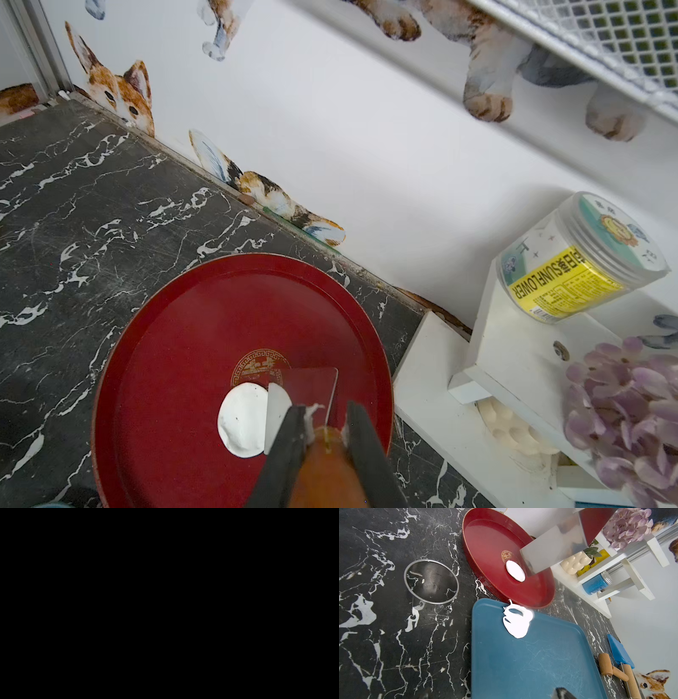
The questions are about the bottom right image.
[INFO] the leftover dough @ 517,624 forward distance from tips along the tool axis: 18.1 centimeters.
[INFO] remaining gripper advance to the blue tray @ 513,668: 11.0 centimeters.
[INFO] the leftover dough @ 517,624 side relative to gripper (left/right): Right.
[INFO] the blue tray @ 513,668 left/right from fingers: Right by 3.5 centimeters.
